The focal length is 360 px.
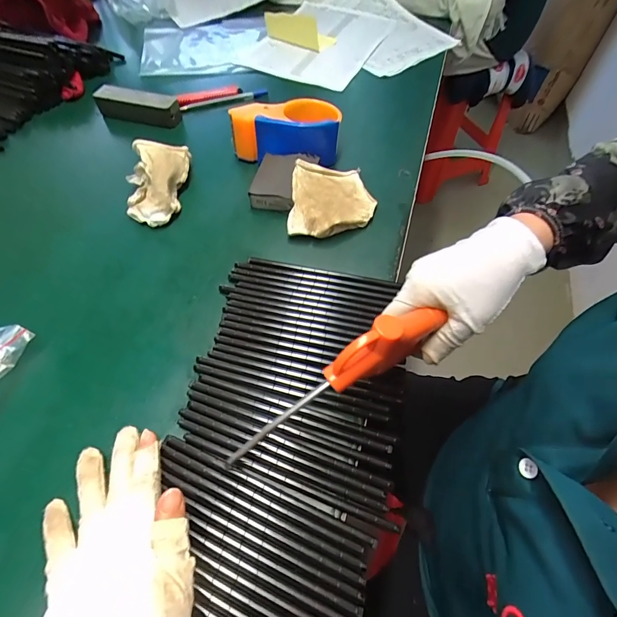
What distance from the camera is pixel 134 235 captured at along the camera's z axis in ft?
1.374

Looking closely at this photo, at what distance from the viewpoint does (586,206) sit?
0.825ft

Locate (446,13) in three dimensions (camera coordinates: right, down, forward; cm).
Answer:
(29.4, -62.7, 77.2)

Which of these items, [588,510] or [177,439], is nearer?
[588,510]

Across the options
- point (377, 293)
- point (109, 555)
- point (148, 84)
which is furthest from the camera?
point (148, 84)

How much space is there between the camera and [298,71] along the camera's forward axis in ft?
2.431

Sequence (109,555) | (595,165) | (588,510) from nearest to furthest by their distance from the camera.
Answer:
(588,510), (109,555), (595,165)

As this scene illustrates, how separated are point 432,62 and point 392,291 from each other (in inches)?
22.70

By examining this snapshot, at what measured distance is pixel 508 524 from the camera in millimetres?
212

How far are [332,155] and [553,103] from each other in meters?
2.391

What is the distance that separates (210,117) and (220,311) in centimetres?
36.9

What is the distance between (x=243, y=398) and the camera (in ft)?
1.003

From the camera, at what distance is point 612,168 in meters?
0.274

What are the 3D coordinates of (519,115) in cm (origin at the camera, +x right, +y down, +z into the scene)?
(117.0, -107.1, 201.4)

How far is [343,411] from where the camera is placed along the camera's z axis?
0.991 ft

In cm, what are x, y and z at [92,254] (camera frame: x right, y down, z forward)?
(-24.2, -6.0, 40.8)

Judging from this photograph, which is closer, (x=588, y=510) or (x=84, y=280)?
(x=588, y=510)

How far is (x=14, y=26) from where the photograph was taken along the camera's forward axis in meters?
0.631

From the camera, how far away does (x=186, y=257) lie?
40.3 cm

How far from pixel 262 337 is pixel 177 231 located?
0.184 metres

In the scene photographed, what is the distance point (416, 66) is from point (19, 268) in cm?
69.8

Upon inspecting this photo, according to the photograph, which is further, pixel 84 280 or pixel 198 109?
pixel 198 109

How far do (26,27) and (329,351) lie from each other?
792 mm
